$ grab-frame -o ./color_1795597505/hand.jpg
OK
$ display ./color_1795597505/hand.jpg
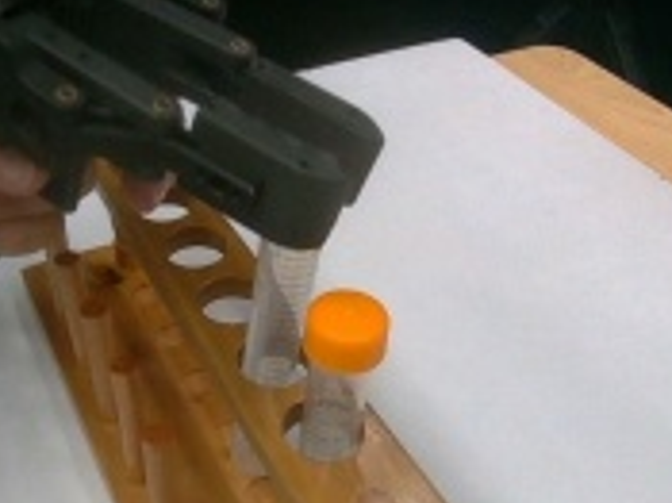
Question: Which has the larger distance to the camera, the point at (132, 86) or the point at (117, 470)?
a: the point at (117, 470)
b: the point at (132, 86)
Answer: a

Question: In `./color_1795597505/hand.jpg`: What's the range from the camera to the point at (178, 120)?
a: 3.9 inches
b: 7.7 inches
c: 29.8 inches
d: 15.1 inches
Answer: b

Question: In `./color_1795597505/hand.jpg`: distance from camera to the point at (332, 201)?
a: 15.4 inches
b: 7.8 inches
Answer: b

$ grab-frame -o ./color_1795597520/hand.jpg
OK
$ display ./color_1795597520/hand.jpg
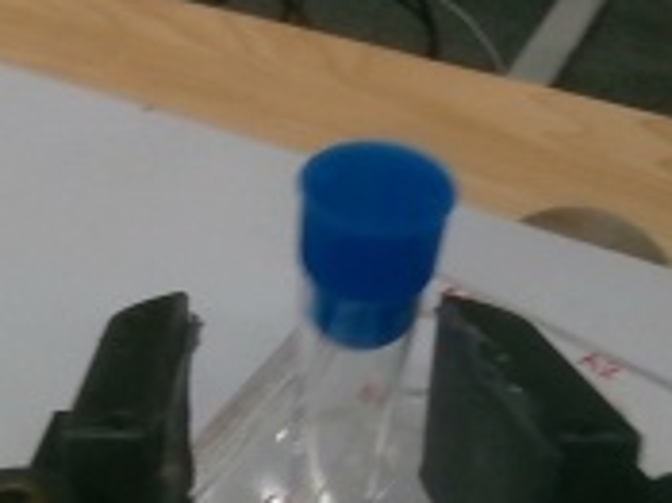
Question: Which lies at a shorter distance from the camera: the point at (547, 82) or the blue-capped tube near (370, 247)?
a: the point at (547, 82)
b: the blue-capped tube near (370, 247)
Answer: b

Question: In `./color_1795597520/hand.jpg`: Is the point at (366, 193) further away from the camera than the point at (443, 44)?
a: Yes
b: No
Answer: b

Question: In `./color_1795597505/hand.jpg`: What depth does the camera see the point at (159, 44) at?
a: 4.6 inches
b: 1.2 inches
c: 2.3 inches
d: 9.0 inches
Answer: d

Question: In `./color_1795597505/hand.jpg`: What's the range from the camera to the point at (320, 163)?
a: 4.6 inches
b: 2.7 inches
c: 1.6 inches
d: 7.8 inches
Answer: d

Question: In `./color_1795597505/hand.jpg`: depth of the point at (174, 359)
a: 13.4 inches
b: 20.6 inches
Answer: a

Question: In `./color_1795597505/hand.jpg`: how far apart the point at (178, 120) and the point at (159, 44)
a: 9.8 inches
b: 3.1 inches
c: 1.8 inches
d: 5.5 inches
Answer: c

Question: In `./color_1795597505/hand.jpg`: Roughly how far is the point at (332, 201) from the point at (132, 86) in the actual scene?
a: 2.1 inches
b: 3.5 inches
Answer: a

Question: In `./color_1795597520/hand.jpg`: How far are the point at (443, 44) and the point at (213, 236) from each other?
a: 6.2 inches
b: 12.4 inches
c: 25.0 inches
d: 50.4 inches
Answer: d

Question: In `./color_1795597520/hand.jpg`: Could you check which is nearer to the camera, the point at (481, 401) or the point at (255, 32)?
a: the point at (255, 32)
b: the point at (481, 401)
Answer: b

